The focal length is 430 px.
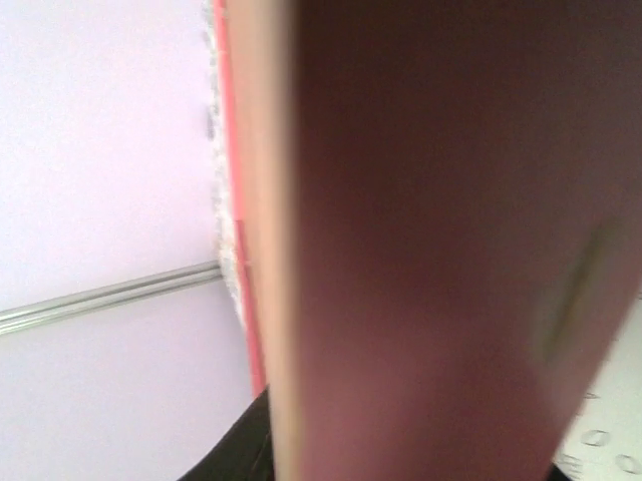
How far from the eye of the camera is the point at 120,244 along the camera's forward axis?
0.730 m

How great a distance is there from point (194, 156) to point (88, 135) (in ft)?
0.471

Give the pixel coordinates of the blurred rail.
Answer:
(478, 200)

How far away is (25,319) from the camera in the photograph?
737mm

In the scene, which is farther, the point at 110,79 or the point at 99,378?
the point at 99,378

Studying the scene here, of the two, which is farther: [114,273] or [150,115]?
[114,273]

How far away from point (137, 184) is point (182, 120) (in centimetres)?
12.6

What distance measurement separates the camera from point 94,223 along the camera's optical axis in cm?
67.6

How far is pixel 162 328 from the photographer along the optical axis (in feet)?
2.576

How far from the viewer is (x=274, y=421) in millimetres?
68

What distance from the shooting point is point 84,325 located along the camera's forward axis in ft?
2.513

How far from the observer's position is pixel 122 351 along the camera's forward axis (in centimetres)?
74.7

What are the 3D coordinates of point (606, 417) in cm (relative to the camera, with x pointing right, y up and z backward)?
(9.3, -5.8, -13.3)

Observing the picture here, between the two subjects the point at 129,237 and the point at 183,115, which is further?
the point at 129,237

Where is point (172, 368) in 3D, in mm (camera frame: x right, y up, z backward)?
(-252, -217, -740)

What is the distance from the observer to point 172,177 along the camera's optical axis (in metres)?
0.675

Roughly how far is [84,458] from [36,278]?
287mm

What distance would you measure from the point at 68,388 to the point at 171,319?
0.186 metres
